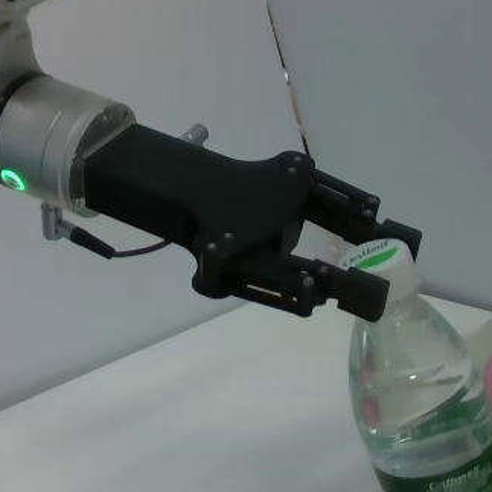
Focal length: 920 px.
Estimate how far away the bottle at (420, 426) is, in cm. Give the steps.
Physical size ~ 5.8 cm
Opposite edges: (366, 443), (488, 405)
Size in pixels = sqrt((488 - 366)**2 + (443 - 405)**2) = 128 px
Depth = focal length * physical size / size in pixels = 920 * 5.8 / 128 = 41.7 cm
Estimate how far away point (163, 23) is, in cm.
87.6
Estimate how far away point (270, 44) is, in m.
0.924
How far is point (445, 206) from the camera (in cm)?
77.7
